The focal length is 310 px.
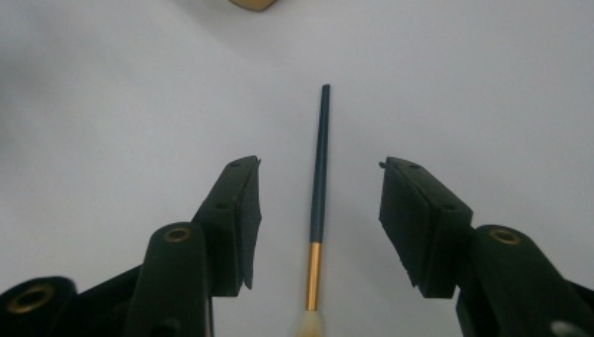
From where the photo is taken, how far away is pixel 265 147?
0.203 metres

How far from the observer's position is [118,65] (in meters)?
0.234

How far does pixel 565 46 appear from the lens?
21.7 cm

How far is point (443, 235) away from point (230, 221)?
5.0 cm

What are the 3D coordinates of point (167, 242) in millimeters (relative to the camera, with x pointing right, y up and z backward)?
(-28, -16, -68)

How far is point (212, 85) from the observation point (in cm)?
22.3

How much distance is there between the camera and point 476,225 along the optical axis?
178 mm

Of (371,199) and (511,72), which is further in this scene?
(511,72)

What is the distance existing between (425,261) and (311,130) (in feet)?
0.455

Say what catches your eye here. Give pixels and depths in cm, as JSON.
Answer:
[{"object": "brush", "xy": [320, 192], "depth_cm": 18.7}]

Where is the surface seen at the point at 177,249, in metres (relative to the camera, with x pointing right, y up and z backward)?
(-0.025, -0.017, -0.065)

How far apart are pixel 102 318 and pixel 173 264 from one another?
0.018 m

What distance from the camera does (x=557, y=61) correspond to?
21.3 centimetres

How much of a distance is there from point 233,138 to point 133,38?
0.125 metres

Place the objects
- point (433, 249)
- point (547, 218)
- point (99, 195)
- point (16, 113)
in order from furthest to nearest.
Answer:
point (16, 113) > point (99, 195) > point (547, 218) > point (433, 249)

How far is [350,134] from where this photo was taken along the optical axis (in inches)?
8.00

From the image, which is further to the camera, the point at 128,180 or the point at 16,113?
the point at 16,113

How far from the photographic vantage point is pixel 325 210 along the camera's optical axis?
0.611 ft
